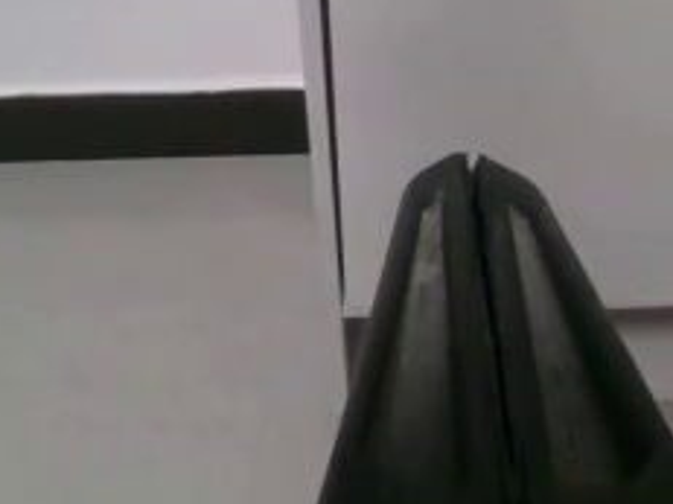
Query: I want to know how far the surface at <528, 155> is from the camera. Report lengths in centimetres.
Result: 36.5
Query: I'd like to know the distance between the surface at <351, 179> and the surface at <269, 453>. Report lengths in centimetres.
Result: 21.2
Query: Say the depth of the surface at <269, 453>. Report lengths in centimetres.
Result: 52.6
